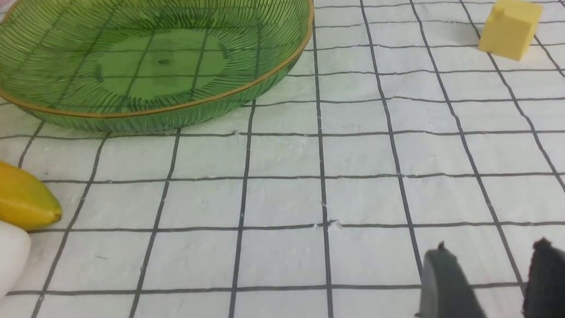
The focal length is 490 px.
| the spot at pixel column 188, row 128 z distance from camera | 35.3 centimetres. |
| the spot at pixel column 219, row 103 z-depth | 32.4 centimetres. |
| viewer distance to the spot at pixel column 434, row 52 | 41.5 centimetres. |
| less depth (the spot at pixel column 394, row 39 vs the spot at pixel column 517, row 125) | The spot at pixel column 517, row 125. |
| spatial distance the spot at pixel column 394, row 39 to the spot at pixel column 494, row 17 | 8.2 centimetres. |
